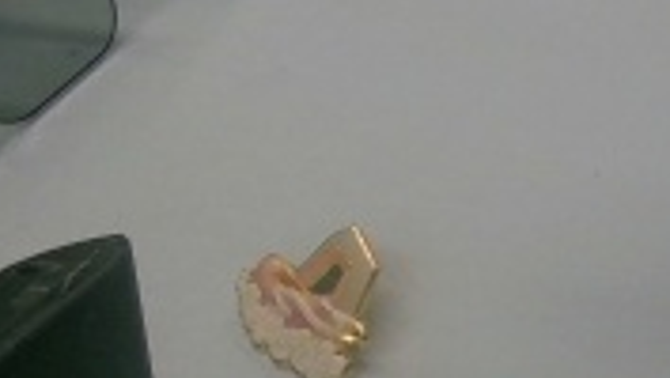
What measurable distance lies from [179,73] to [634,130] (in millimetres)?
142

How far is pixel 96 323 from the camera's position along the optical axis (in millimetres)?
80

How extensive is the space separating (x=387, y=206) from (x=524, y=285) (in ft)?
0.143

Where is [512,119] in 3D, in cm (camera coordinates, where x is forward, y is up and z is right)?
(21.2, 1.8, 4.6)

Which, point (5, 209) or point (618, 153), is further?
point (5, 209)

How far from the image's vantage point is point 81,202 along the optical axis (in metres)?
0.230

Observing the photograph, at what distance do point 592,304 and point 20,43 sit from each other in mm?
186

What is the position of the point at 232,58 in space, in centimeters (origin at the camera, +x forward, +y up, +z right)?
(26.9, 4.0, -3.0)

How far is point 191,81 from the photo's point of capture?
26.4 centimetres

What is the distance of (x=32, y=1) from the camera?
26.3 centimetres

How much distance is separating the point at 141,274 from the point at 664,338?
0.392ft

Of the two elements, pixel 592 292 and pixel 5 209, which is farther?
pixel 5 209

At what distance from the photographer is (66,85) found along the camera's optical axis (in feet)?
0.923

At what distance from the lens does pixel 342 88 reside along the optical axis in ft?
0.795

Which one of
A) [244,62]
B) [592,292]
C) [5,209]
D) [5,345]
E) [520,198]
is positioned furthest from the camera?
[244,62]

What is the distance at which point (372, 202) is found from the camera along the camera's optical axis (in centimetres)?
20.0

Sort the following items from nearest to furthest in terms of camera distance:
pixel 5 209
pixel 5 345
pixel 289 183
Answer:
1. pixel 5 345
2. pixel 289 183
3. pixel 5 209

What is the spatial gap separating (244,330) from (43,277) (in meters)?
0.098

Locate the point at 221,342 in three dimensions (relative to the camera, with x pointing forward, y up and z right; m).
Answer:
(0.178, -0.033, -0.023)

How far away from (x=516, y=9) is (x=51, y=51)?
0.465 feet

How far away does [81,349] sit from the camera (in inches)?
3.07

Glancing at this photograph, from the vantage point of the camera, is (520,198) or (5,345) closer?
(5,345)

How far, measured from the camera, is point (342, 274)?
175 millimetres
